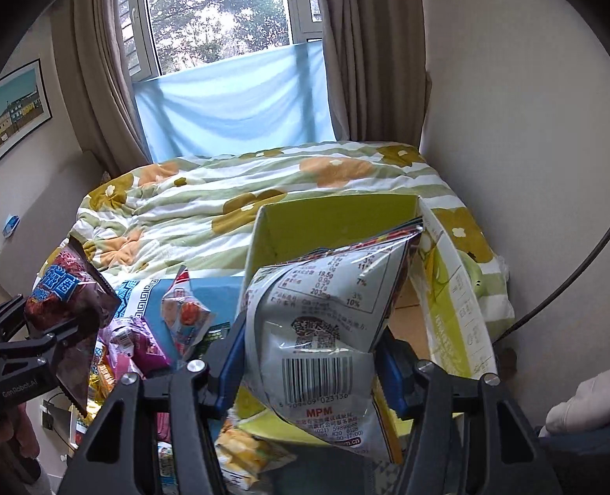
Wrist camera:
Is the spot at pixel <377, 444> farther from the camera than the spot at pixel <270, 453>, or is it the other way around?
[A] the spot at pixel <270, 453>
[B] the spot at pixel <377, 444>
Answer:
A
Give the depth of the spot at pixel <293, 79> relative to the camera.
[A] 225 cm
[B] 435 cm
[C] 116 cm
Answer:
C
Could you estimate how far the spot at pixel <354, 184> is from the camera?
[A] 89 cm
[B] 169 cm
Answer:
A
For this image, determine the depth of the spot at pixel <186, 187>.
[A] 99 cm
[B] 60 cm
Answer:
A
What distance is the spot at pixel <388, 201> from the camera at?
[A] 76 cm
[B] 35 cm
Answer:
B
Can you tell how far the spot at pixel <420, 101> is from the camera?
[A] 104 cm
[B] 37 cm
[C] 62 cm
[D] 22 cm
Answer:
A
